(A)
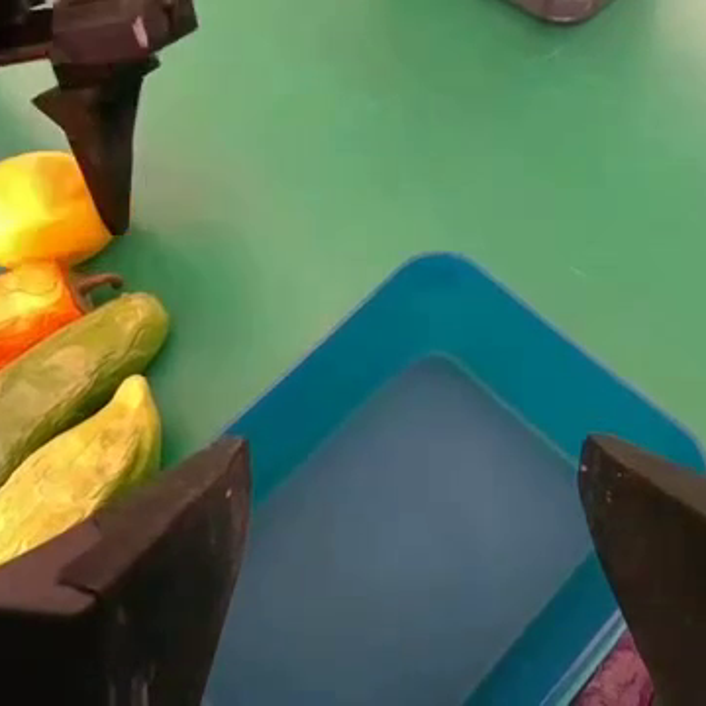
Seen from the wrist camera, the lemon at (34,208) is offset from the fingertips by 16 centimetres to the left.
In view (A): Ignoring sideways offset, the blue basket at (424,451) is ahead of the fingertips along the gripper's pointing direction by 15 centimetres.
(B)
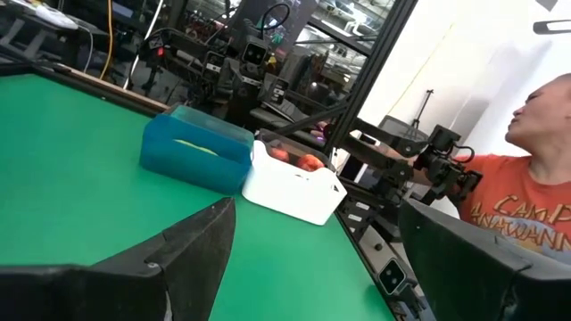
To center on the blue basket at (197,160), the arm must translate left.
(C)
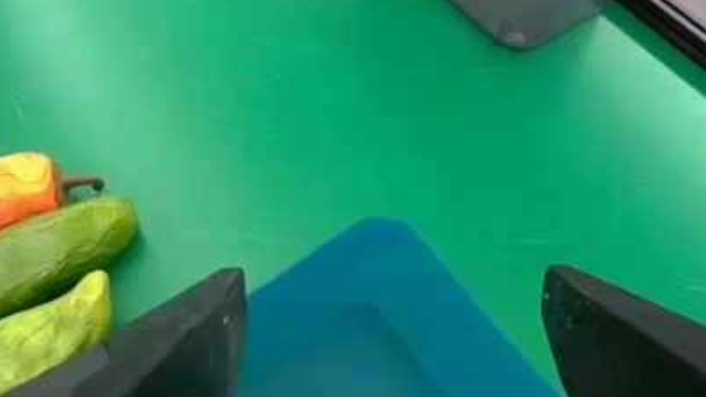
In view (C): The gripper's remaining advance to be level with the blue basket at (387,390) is 13 centimetres.
